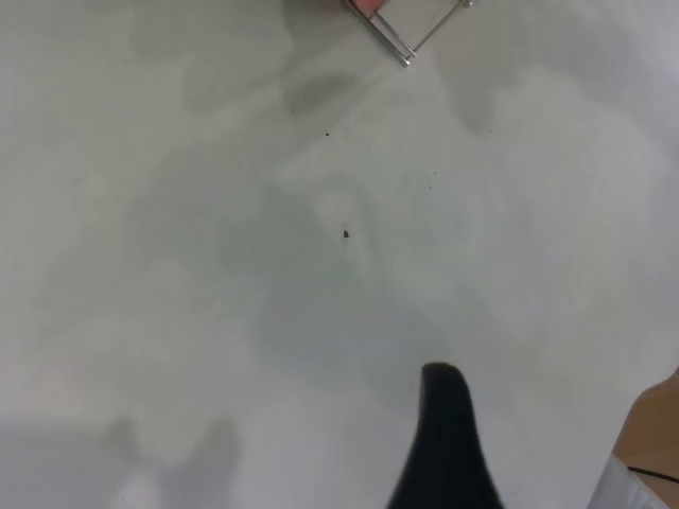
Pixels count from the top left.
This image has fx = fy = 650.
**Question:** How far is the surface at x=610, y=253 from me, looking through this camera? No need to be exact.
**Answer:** 19 in

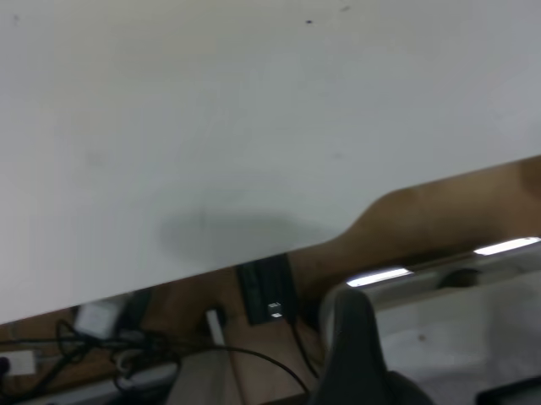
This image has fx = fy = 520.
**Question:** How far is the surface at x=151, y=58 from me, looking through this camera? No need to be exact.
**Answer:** 15 in

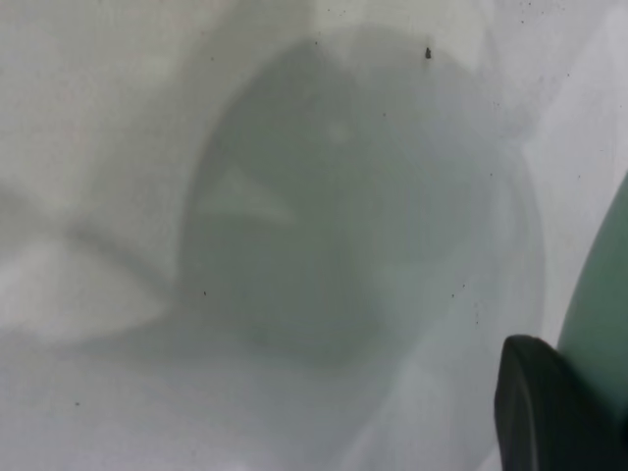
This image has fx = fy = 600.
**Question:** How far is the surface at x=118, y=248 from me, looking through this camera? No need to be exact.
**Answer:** 7 in

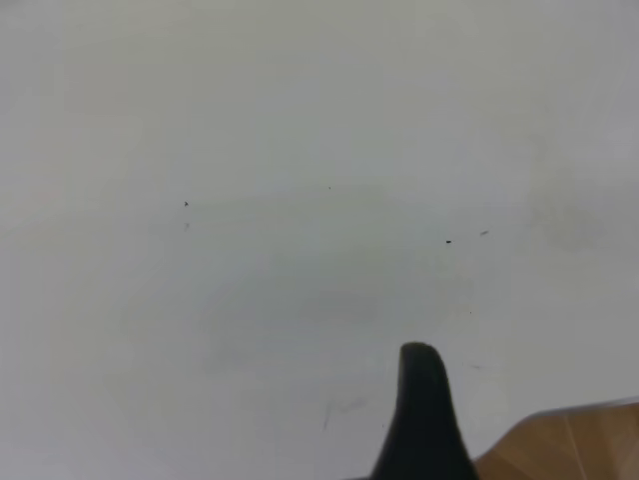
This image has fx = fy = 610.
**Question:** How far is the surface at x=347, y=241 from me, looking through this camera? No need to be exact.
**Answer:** 19 in

